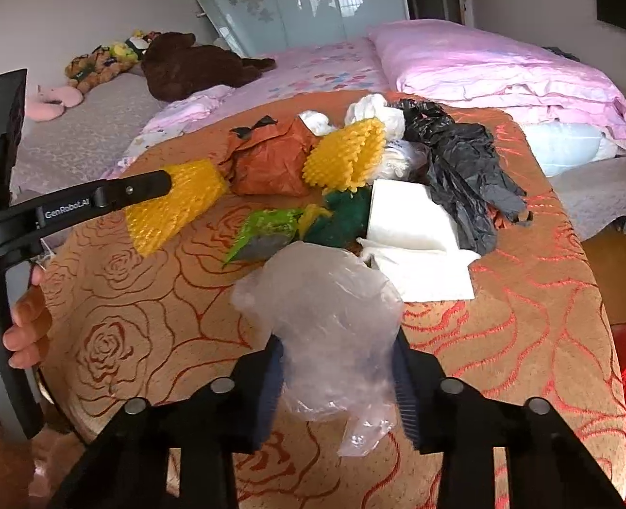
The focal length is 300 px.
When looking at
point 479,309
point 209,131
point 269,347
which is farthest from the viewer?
point 209,131

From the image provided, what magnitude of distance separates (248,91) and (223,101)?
4.98 inches

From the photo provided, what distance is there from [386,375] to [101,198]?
0.504 feet

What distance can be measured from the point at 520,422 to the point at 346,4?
3.875 metres

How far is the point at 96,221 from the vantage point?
342mm

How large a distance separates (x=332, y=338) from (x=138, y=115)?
5.012 ft

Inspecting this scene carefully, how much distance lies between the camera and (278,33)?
288.0 centimetres

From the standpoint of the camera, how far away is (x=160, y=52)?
3.922 feet

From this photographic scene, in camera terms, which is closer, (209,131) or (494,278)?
(494,278)

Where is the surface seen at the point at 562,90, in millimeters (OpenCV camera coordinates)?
(674, -465, 512)

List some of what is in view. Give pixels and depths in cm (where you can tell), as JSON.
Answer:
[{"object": "clear plastic bag", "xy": [331, 327]}, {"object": "orange rose blanket", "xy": [511, 327], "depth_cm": 13.5}]

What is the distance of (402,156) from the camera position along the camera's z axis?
0.596ft

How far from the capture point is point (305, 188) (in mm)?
250

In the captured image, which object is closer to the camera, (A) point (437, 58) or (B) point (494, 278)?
(B) point (494, 278)

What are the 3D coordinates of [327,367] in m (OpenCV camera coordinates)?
(0.005, 0.042, 0.106)

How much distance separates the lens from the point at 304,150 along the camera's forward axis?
0.235m

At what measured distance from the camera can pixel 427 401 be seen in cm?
7.1

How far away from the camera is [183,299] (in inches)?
8.11
